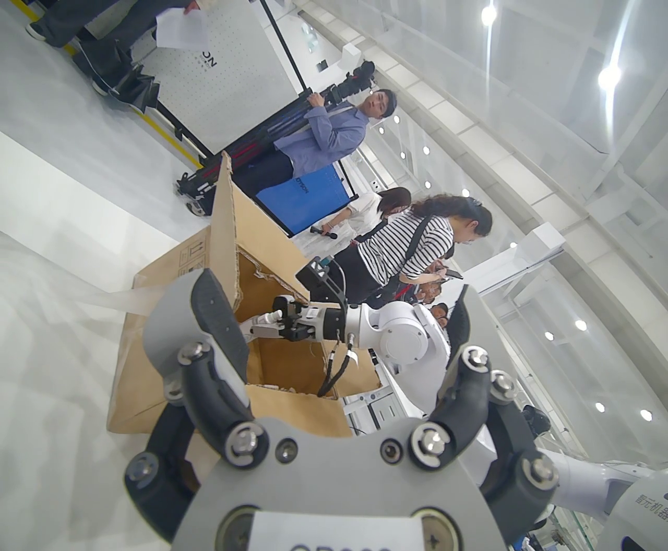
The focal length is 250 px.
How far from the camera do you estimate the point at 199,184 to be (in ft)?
6.020

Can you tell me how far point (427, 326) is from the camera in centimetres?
39.2

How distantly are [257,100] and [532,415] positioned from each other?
10.611ft

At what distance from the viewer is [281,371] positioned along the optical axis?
55.3cm

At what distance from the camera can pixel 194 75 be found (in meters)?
1.772

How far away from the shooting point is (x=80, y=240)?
13.30 inches

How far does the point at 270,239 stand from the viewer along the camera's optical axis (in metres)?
0.515

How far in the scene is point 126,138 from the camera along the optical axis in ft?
4.923

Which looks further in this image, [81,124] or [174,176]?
[174,176]

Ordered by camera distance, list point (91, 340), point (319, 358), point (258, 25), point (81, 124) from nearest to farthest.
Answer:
point (91, 340)
point (319, 358)
point (81, 124)
point (258, 25)

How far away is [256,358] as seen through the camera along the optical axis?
0.563 meters

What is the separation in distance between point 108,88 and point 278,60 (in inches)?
48.04

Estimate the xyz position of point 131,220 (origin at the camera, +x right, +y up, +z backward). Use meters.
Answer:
(-0.382, 0.101, -0.441)

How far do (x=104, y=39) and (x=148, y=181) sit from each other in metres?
0.960

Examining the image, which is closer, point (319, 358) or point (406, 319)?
point (406, 319)

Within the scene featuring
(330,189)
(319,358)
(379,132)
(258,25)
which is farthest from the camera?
(379,132)

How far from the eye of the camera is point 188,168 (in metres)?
2.044

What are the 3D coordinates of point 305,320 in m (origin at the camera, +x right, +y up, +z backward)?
(-0.055, -0.073, -0.414)

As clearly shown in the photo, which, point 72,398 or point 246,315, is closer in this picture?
point 72,398

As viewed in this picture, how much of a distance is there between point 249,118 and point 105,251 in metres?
2.321

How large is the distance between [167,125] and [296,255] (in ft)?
7.482

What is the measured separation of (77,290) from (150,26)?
217.1cm

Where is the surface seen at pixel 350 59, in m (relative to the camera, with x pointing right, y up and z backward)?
(0.249, 4.643, -5.133)
